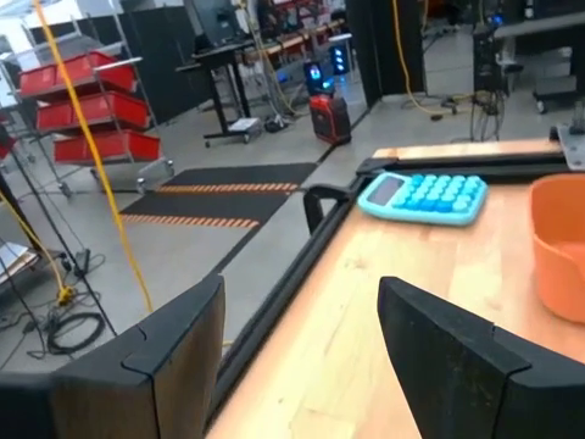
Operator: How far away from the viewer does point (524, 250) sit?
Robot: approximately 0.441 metres
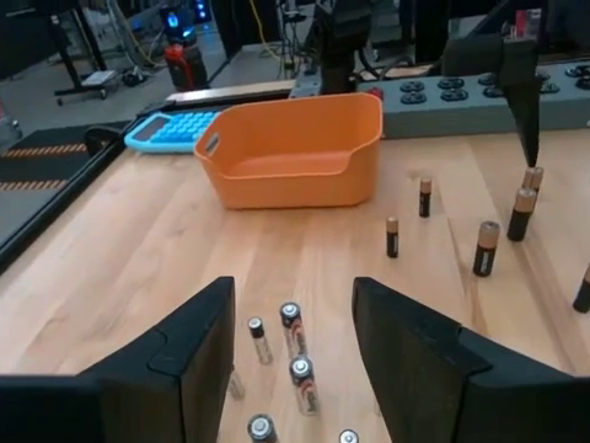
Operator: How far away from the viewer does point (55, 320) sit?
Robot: approximately 0.366 metres
